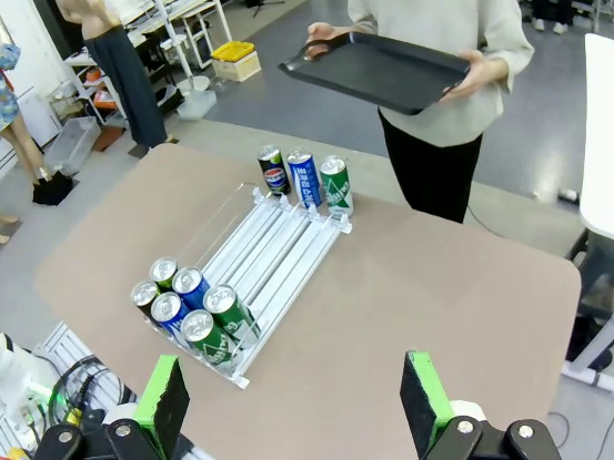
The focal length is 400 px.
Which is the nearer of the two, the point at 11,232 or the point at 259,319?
the point at 259,319

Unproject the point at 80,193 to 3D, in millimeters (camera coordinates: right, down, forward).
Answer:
(-1737, -284, 2748)

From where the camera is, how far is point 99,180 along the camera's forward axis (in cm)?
278.5

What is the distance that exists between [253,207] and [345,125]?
1813 millimetres

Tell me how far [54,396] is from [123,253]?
0.41 meters

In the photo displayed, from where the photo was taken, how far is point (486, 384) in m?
0.55

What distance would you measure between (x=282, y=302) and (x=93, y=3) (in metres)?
2.15

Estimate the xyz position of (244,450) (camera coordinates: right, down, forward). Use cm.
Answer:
(-9.6, 34.4, 55.8)

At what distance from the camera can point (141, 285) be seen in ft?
2.15

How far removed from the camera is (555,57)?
2.74 meters

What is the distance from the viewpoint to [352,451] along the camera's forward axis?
20.79 inches

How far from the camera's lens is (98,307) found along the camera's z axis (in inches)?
31.92

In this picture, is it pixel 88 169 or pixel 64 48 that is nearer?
pixel 88 169

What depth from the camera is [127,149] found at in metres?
2.98

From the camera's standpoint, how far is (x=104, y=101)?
297.1cm

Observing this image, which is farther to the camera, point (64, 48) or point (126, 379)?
point (64, 48)

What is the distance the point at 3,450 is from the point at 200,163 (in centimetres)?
99.2

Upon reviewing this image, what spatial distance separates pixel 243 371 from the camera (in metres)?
0.65

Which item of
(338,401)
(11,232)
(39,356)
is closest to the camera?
(338,401)

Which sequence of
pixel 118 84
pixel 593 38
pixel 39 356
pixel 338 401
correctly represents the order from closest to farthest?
pixel 338 401 → pixel 39 356 → pixel 593 38 → pixel 118 84

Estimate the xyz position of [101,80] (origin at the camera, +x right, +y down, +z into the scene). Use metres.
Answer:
(-1.704, -1.250, 2.889)

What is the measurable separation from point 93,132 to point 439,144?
9.875ft

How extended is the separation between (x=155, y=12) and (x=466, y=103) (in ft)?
9.81
